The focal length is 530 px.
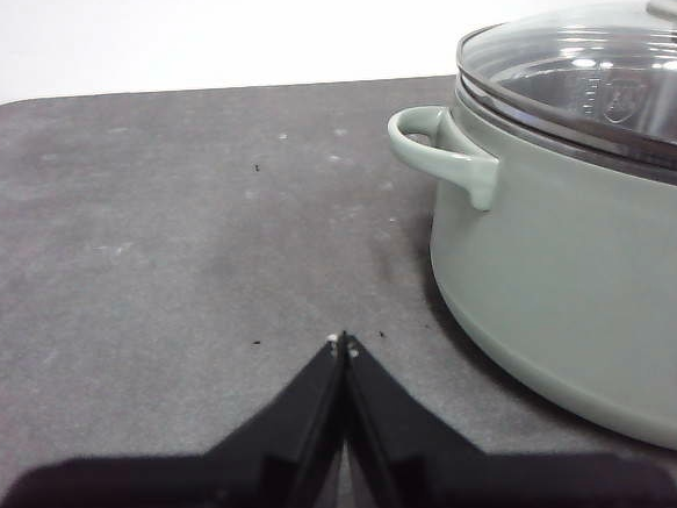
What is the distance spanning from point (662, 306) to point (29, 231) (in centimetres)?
42.9

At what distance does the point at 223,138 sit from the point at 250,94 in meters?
0.160

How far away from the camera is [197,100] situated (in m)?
0.700

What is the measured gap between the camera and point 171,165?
0.525 m

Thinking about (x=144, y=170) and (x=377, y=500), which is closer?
(x=377, y=500)

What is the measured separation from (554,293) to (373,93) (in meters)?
0.543

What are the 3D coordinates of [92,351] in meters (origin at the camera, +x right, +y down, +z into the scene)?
(-0.141, 0.056, 0.307)

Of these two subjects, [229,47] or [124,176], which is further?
[229,47]

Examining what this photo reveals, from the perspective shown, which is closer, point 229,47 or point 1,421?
point 1,421

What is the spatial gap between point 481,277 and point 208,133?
0.432 meters

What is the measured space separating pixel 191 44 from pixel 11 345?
1.737 feet

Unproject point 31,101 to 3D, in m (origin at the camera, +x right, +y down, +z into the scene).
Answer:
(-0.411, -0.205, 0.712)

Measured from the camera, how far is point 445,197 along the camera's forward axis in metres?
0.283

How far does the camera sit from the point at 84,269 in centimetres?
37.5

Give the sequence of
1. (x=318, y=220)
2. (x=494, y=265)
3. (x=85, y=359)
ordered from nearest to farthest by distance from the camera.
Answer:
(x=494, y=265) → (x=85, y=359) → (x=318, y=220)

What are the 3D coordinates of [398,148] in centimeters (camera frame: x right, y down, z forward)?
(2.8, -4.9, 24.2)

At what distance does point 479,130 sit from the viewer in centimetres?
23.3

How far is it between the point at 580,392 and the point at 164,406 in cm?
19.9

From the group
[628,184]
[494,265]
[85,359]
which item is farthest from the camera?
[85,359]

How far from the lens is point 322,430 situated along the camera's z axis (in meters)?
0.094

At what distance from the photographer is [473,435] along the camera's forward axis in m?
0.254

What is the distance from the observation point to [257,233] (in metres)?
0.413

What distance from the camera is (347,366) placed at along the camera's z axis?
11.2 cm
